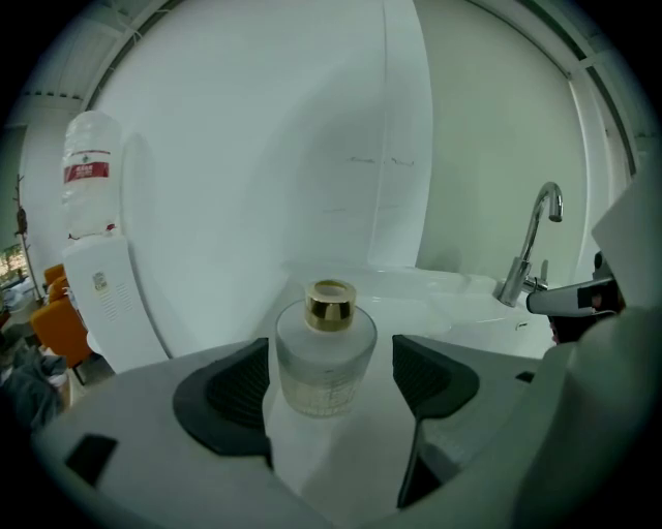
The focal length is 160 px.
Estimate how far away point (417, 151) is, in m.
0.228
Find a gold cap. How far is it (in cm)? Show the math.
Position in the image: (329, 298)
Edges: (305, 305), (354, 305)
Apparent span = 354 - 305 = 49 px
Real span ≈ 2.7 cm
Depth = focal length * real span / apparent span = 160 * 2.7 / 49 = 8.8 cm
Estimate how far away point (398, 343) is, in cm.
9.6
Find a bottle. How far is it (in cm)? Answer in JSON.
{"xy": [325, 337], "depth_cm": 8.1}
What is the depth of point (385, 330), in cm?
20.8
